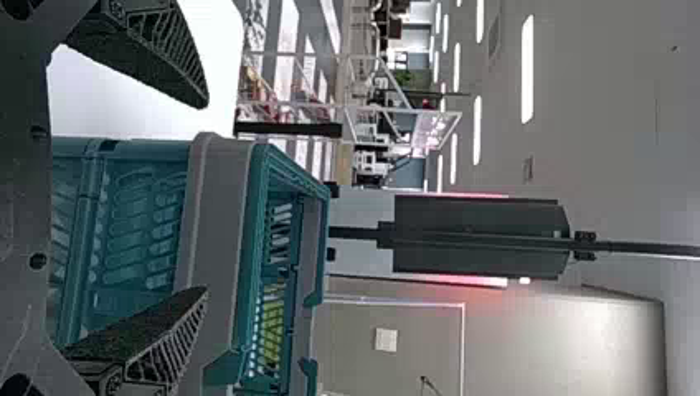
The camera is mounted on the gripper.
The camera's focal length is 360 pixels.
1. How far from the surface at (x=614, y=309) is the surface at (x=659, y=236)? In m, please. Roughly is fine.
0.5m
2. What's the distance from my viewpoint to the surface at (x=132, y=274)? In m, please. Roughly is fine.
0.3m
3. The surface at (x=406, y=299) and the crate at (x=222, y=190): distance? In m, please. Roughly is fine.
2.1m
